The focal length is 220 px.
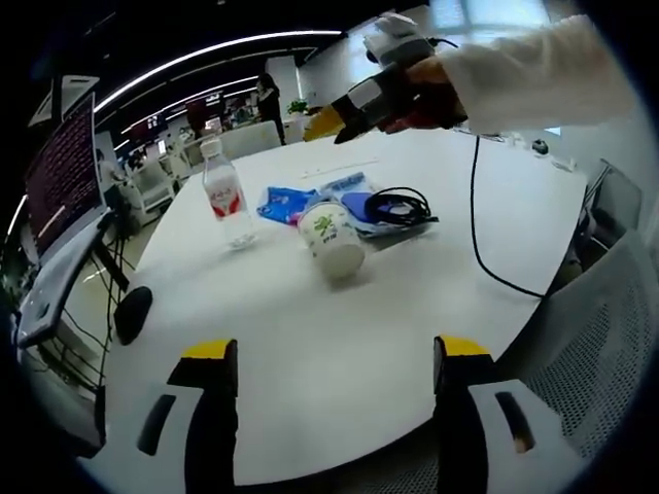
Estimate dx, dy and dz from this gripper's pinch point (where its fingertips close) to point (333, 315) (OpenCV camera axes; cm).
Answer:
(0.0, 2.3, 9.6)

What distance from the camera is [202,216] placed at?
0.465 metres

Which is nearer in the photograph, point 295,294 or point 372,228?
point 295,294

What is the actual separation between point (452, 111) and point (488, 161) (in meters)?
0.664

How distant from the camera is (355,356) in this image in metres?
0.180

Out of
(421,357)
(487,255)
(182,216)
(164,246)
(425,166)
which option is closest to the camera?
(421,357)

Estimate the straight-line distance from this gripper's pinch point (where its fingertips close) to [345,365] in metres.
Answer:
0.076

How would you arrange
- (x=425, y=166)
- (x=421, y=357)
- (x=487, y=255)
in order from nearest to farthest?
1. (x=421, y=357)
2. (x=487, y=255)
3. (x=425, y=166)

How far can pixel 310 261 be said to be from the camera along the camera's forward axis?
0.292 m

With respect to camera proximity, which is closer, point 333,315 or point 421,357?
point 421,357

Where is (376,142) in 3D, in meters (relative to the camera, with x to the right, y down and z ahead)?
(0.178, -0.449, 0.867)

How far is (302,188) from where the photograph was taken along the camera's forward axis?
1.662 feet

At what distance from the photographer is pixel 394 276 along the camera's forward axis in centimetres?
25.5

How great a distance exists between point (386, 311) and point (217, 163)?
0.949ft

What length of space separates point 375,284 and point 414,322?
0.067m

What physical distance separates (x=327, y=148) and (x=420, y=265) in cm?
72.7

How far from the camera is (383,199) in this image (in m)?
0.374

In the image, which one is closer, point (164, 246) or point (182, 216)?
point (164, 246)

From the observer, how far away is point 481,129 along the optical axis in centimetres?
16.4

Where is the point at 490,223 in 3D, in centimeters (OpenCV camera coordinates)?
(27.9, -3.9, 31.9)

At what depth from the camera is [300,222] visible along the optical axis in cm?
28.6

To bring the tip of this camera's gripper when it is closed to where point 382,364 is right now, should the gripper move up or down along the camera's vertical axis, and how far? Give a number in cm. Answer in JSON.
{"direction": "down", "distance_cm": 5.6}

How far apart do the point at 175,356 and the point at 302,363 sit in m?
0.158

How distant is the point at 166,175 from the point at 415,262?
2.776 m

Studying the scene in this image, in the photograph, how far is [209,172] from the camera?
0.846ft

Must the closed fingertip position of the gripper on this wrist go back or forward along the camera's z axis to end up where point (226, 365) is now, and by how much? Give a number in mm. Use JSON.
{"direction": "back", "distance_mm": 45}

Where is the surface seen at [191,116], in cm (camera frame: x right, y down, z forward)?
(-214.8, -190.9, 227.9)
